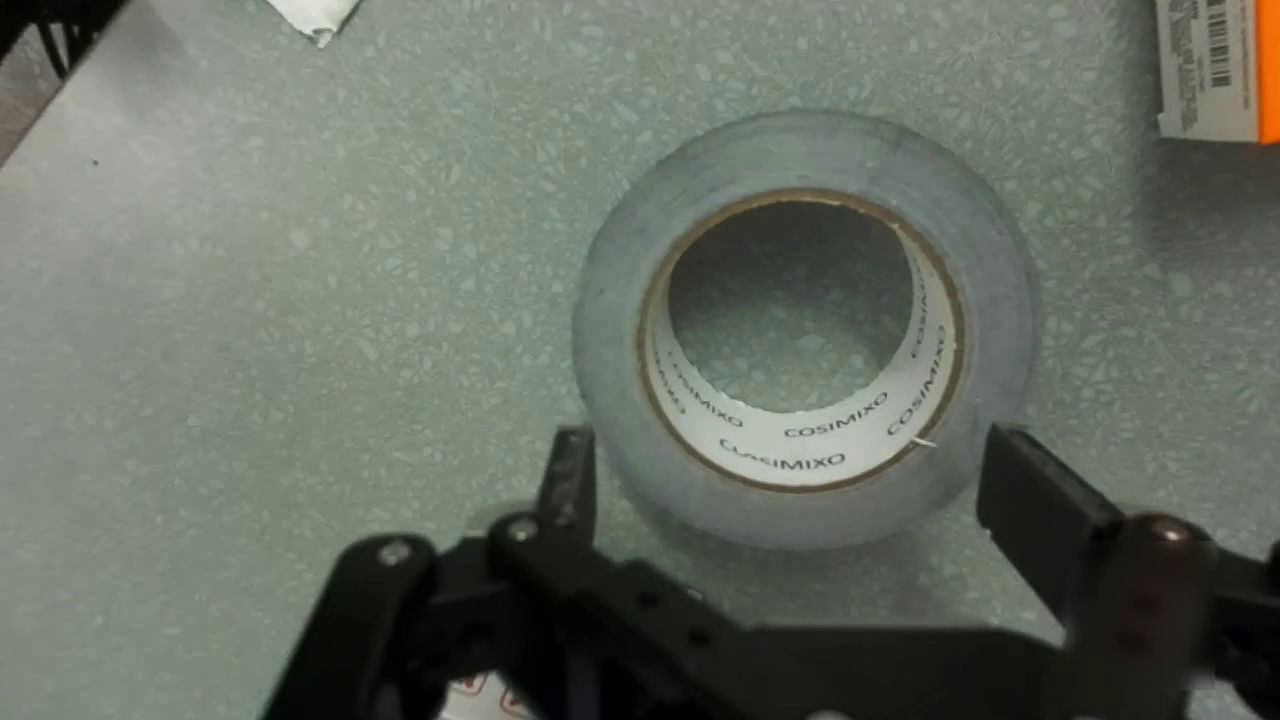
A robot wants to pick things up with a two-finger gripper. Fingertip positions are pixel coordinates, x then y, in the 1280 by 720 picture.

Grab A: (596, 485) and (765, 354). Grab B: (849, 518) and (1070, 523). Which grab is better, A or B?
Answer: A

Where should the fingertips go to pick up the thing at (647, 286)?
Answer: [[796, 275], [827, 23]]

